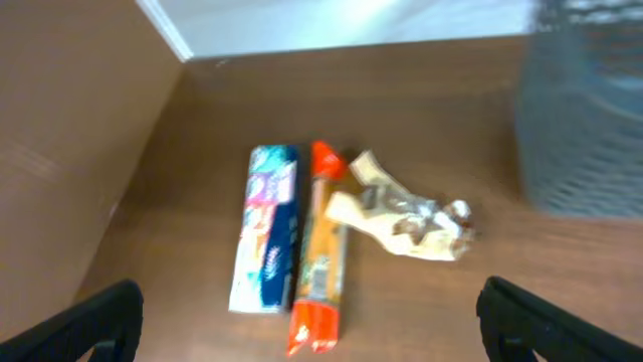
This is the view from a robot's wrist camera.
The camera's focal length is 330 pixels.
1. Which side of the tissue pack @ (x=267, y=241) are the gripper jaws on in the image, right or left?
A: left
B: right
B
2. Is the orange pasta packet @ (x=322, y=262) at a distance of at most 500 millimetres from the gripper's fingertips, in a straight line?
A: Yes
B: No
A
